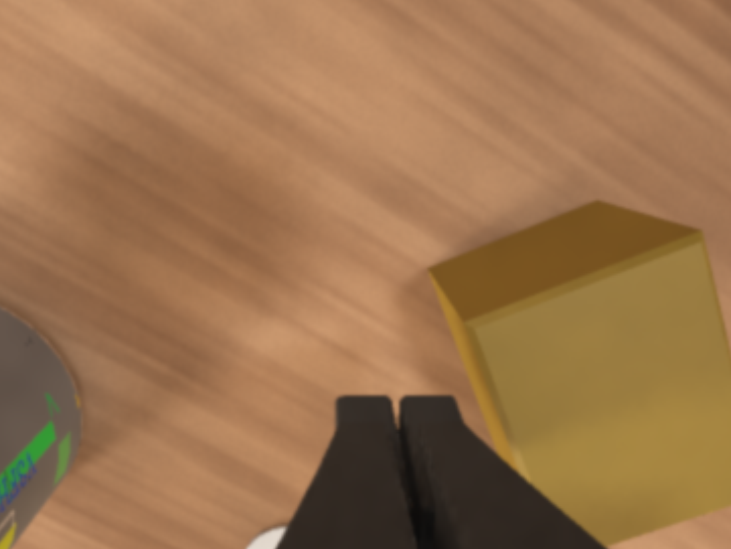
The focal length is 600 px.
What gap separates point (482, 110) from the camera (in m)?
0.117

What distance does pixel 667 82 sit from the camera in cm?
11.8

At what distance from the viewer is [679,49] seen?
0.116m

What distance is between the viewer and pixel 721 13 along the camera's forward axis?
0.115 m

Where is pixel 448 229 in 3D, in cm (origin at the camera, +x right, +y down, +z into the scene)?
(1.6, -0.9, 12.2)

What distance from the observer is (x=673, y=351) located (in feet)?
0.297

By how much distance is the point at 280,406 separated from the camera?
129 millimetres

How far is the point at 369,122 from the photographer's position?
11.6 cm

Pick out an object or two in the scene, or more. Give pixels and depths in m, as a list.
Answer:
- block (604, 367): 0.090 m

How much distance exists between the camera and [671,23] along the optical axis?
0.378 feet

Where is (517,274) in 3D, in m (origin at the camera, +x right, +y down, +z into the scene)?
(0.024, 0.000, 0.099)
